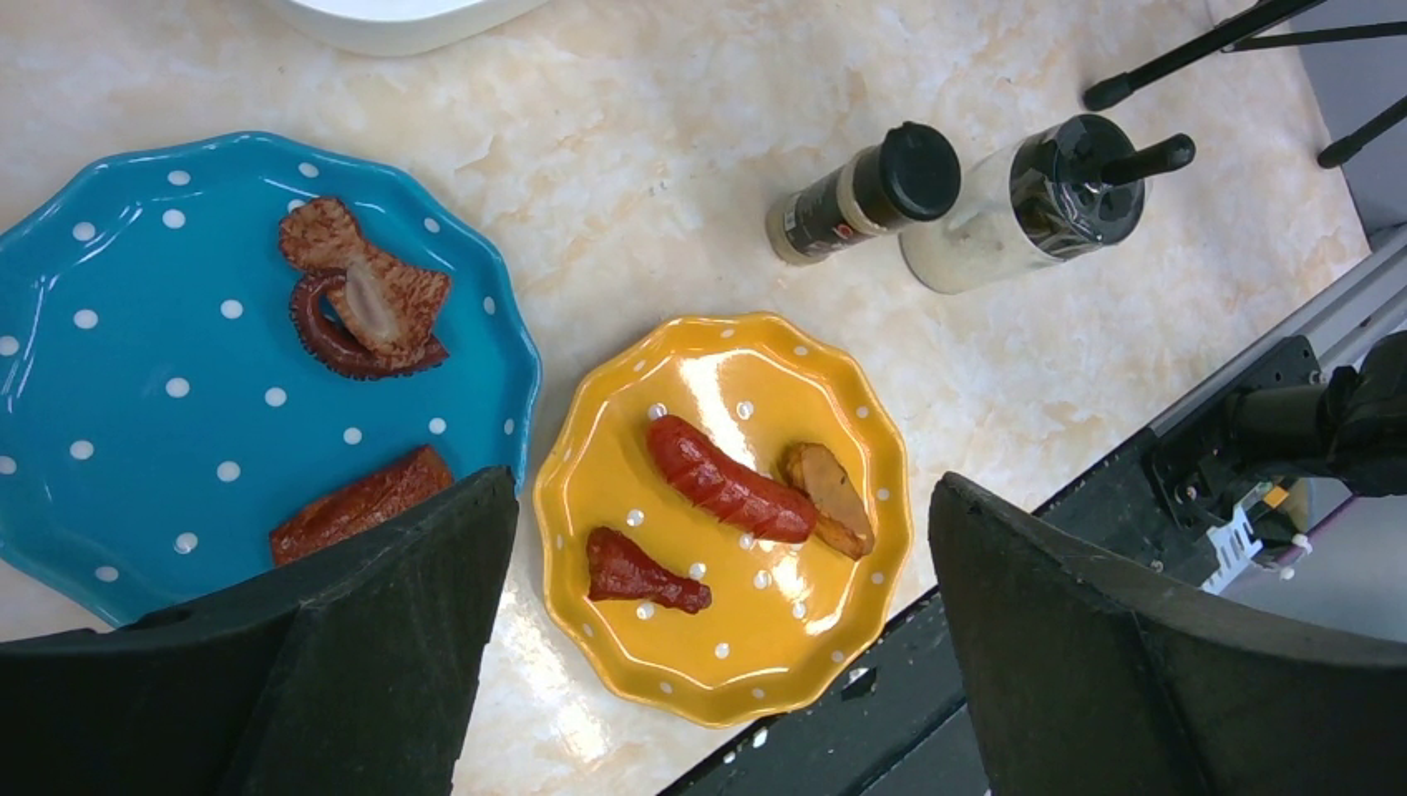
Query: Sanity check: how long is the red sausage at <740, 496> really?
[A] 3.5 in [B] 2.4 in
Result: [A] 3.5 in
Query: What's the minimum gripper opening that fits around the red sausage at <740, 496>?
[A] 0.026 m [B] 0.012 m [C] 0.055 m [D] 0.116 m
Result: [A] 0.026 m
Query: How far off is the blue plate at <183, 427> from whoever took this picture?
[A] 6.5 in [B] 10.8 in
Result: [B] 10.8 in
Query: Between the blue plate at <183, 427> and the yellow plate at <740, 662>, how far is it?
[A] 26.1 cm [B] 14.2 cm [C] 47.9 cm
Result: [A] 26.1 cm
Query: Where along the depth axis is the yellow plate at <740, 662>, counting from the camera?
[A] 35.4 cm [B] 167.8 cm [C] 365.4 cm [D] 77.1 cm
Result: [A] 35.4 cm
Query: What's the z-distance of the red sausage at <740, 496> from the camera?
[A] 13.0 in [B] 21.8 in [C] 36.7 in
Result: [A] 13.0 in
